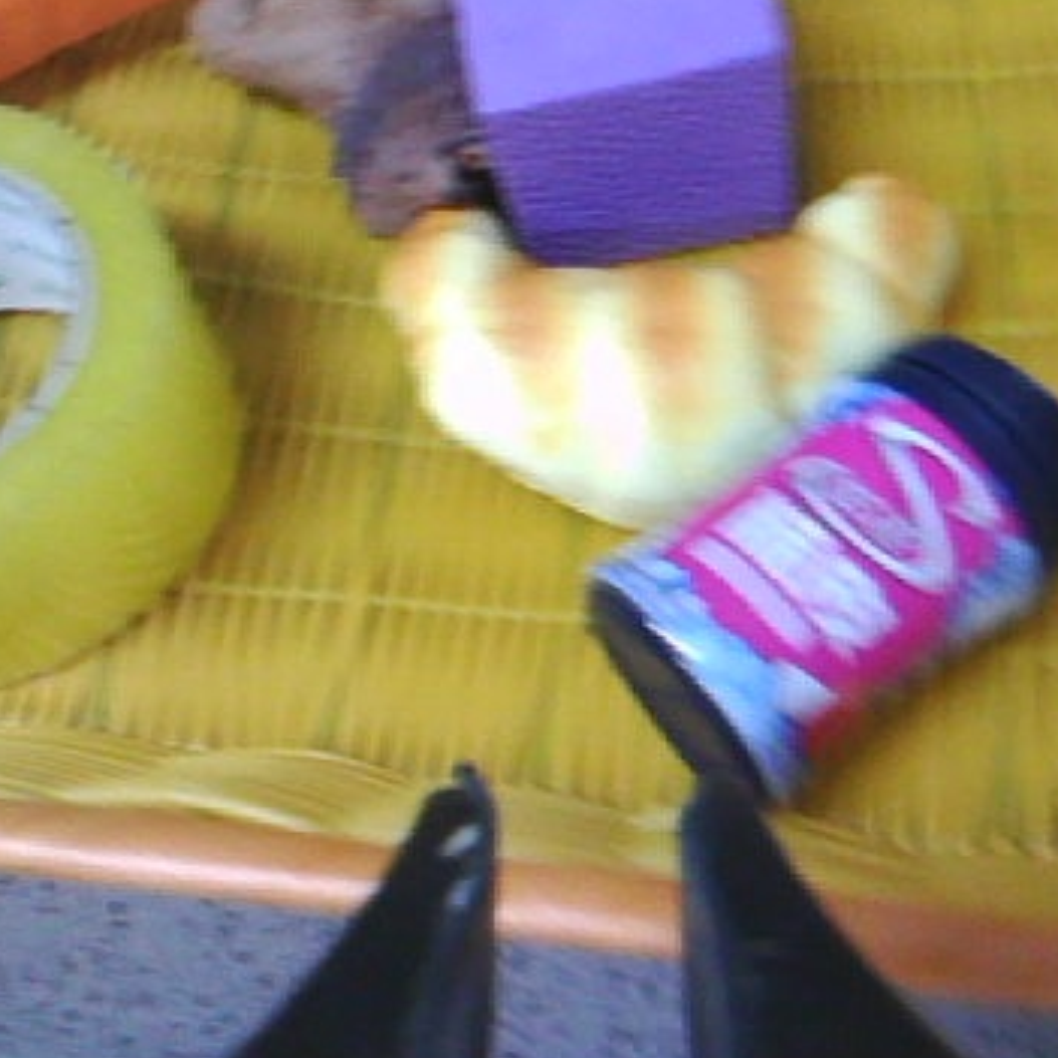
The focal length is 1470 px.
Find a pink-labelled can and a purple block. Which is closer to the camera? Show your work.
Pink-labelled can: pixel (917, 510), depth ≈ 23.8 cm
Purple block: pixel (625, 37), depth ≈ 28.3 cm
Compare the depths: 23.8 < 28.3
Answer: pink-labelled can
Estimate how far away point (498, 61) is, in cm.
28.6
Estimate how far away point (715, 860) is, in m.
0.10
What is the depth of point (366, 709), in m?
0.28
